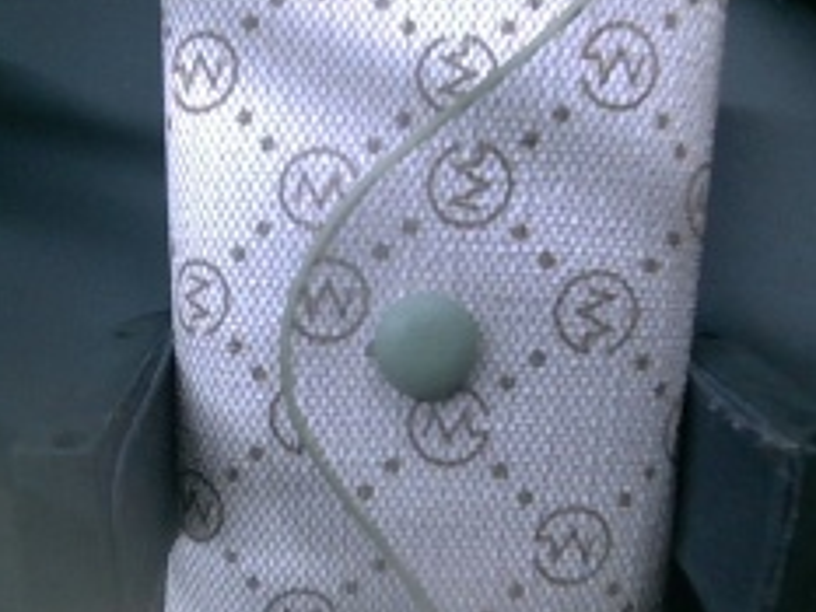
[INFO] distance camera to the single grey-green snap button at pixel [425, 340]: 7.5 cm.
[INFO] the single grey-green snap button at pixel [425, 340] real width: 1.1 cm.
